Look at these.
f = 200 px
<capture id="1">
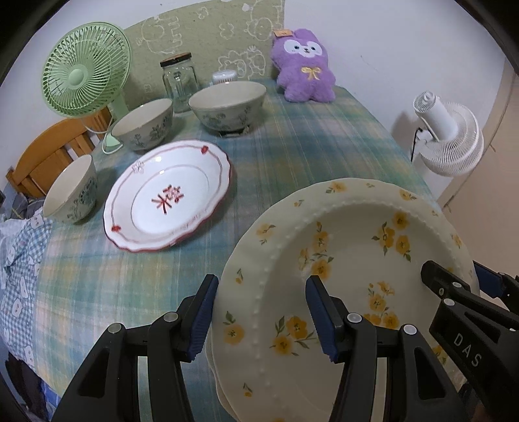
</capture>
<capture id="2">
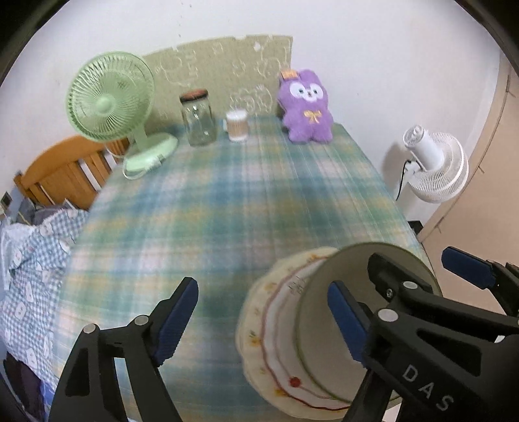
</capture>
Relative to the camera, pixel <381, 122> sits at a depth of 55.6cm.
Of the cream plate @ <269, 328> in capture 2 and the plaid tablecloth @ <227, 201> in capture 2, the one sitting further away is the plaid tablecloth.
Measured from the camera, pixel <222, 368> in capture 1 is 8.2cm away.
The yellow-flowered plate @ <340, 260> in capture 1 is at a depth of 13.2cm.
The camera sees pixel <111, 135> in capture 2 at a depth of 31.5cm.
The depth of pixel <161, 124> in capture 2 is 52.6cm.
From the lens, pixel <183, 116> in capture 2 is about 40.4cm away.
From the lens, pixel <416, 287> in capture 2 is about 6.3cm away.
